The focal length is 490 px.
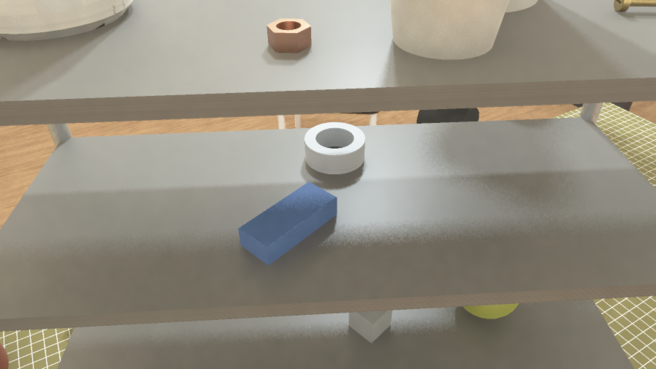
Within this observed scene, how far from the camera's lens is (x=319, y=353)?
43.1 cm

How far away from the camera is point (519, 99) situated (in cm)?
22.0

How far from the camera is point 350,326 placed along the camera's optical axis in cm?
45.2

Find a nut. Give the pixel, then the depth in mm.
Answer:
(289,37), 238 mm

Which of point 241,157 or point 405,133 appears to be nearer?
point 241,157

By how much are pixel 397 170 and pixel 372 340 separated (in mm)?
155

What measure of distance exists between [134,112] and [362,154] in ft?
0.727

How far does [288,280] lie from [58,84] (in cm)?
17.0

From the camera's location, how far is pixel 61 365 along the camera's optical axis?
0.425m

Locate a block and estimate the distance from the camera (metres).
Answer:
(288, 222), 0.330 metres

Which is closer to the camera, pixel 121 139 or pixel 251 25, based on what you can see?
pixel 251 25

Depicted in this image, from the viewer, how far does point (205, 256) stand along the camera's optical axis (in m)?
0.330

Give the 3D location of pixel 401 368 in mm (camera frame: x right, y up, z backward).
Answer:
(63, -156, -419)

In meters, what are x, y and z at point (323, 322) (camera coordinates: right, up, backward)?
(-0.004, -0.128, -0.457)

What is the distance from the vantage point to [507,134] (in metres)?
0.445

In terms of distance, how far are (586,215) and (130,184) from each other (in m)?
0.347

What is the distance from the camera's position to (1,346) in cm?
59.3

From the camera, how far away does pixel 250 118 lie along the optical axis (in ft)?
9.231
